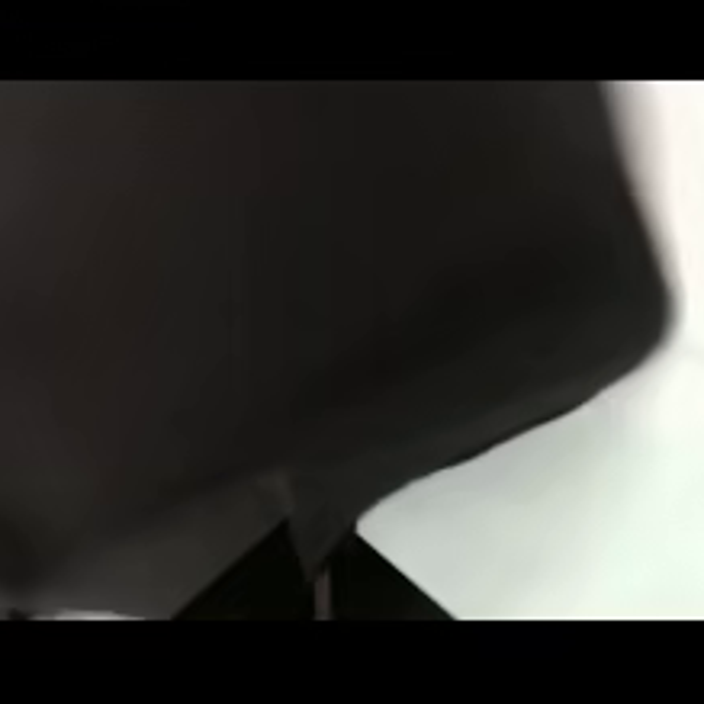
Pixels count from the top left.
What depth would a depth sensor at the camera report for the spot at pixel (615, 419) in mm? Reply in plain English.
In camera coordinates, the spot at pixel (615, 419) has a depth of 235 mm.
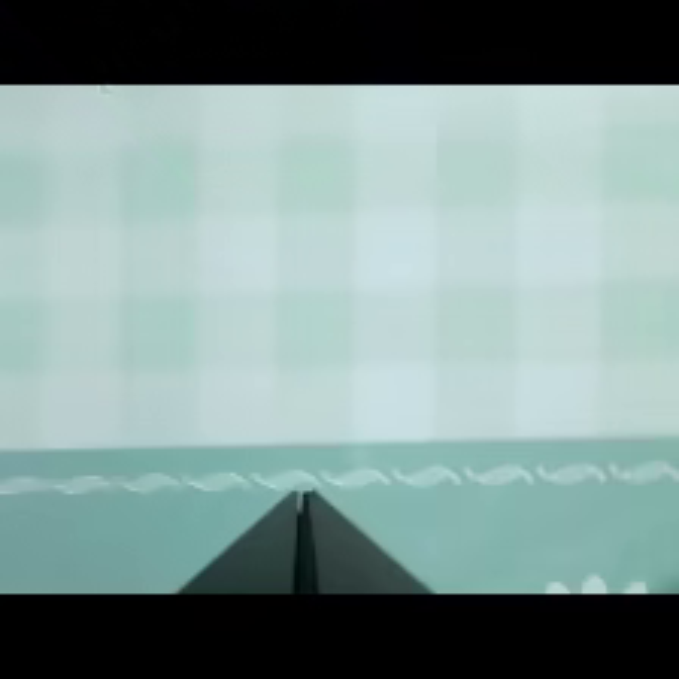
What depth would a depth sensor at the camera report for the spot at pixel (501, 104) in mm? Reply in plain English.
In camera coordinates, the spot at pixel (501, 104) has a depth of 359 mm.
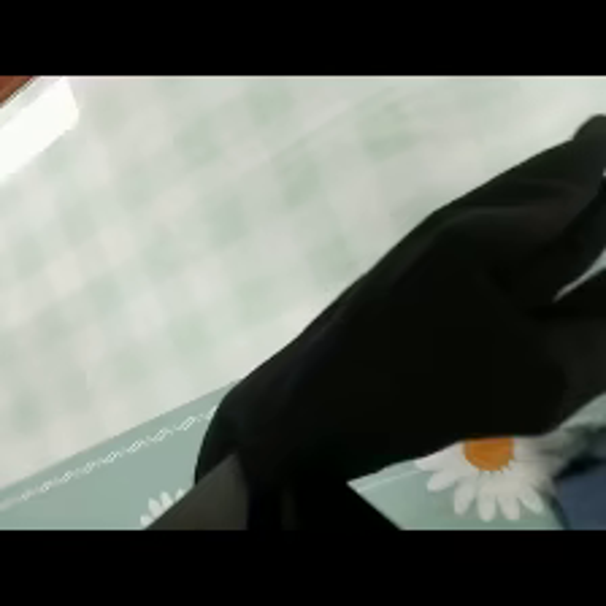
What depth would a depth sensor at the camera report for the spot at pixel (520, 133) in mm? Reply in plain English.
In camera coordinates, the spot at pixel (520, 133) has a depth of 479 mm.
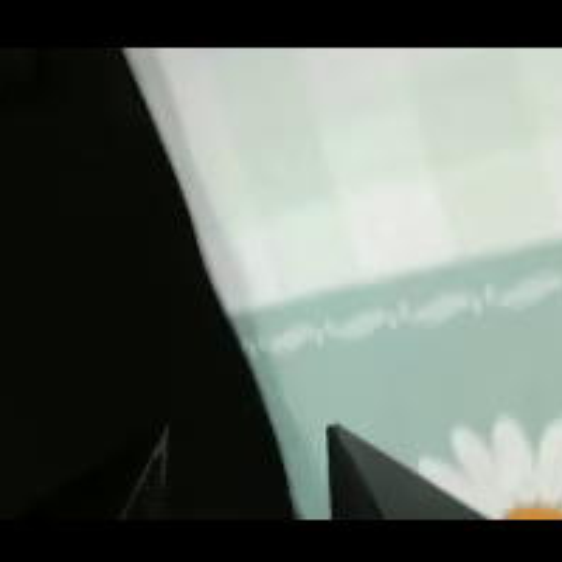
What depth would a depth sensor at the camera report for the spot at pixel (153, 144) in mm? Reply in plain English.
In camera coordinates, the spot at pixel (153, 144) has a depth of 311 mm.
